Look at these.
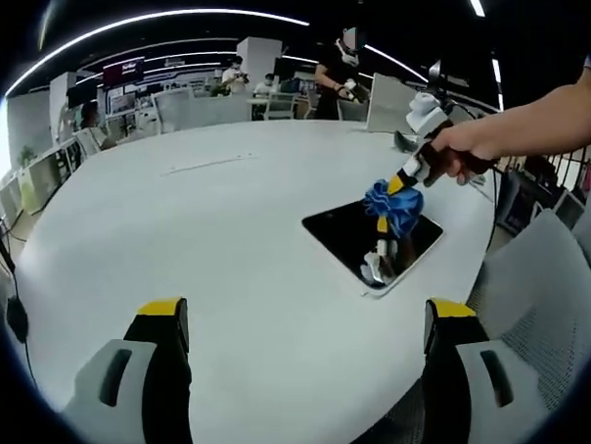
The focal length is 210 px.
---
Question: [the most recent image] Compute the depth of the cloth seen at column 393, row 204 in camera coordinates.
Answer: Approx. 33.7 cm

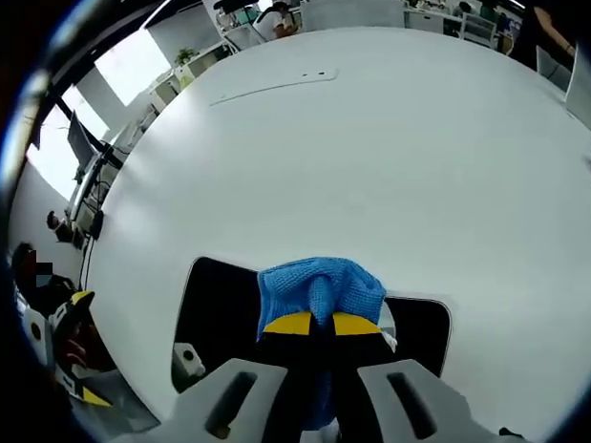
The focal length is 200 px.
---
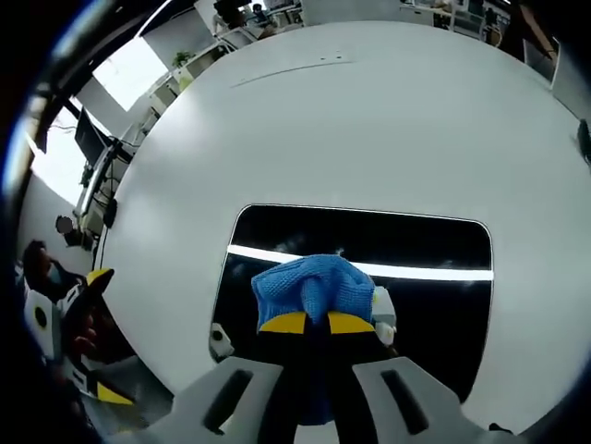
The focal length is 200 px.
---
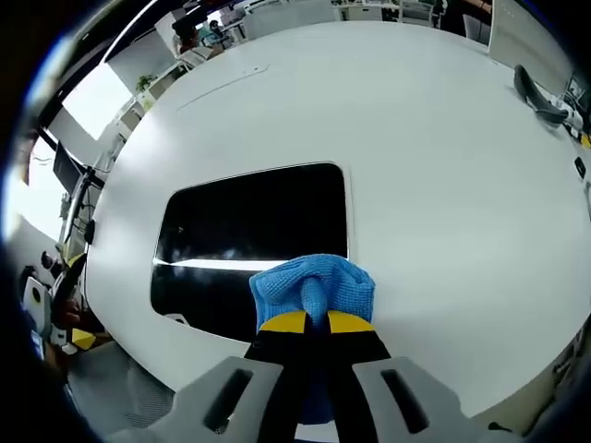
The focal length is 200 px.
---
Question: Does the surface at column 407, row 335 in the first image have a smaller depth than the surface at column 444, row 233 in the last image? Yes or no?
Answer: No

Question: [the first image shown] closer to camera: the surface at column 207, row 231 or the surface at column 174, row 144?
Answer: The surface at column 207, row 231

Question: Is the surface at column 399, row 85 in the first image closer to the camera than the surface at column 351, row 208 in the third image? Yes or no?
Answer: No

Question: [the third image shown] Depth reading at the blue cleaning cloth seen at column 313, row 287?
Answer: Approx. 10.7 cm

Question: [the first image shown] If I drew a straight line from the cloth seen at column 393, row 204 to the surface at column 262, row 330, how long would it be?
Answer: Approx. 29.2 cm

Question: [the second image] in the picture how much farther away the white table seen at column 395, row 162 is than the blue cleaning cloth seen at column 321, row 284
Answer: Approx. 6.2 cm

